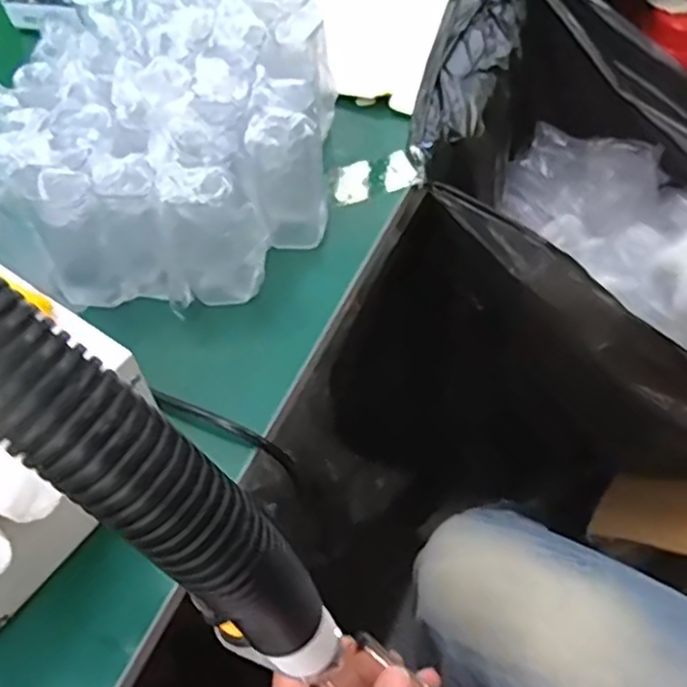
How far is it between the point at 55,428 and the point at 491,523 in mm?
512

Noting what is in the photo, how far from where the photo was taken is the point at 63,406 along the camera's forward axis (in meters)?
0.147

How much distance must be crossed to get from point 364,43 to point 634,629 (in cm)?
76.0

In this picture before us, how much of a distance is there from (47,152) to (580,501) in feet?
2.792

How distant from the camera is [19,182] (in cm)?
44.0

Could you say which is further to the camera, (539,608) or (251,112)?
(539,608)

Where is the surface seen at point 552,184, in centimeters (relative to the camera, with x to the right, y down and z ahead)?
(23.1, -17.7, 76.6)

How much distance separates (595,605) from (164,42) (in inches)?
20.91

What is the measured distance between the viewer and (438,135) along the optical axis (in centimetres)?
60.3

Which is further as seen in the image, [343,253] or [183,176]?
[343,253]

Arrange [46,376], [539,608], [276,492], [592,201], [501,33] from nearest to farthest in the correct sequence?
[46,376]
[539,608]
[501,33]
[592,201]
[276,492]

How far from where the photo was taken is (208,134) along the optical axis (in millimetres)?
455

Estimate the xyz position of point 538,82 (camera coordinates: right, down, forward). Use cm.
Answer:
(23.9, -32.0, 85.0)

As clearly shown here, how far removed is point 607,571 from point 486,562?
0.093 metres

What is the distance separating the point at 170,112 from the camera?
1.489 ft

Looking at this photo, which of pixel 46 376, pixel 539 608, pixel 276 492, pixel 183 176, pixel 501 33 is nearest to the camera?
pixel 46 376

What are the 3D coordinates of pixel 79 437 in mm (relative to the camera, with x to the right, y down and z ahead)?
(-58, 21, 149)

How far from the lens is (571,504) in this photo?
1.004 metres

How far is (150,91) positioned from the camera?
18.61 inches

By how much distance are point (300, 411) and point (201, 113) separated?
29.37 inches

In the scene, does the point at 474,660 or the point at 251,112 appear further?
the point at 474,660

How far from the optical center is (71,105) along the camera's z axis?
0.480m

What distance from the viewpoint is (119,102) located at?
47.0 centimetres
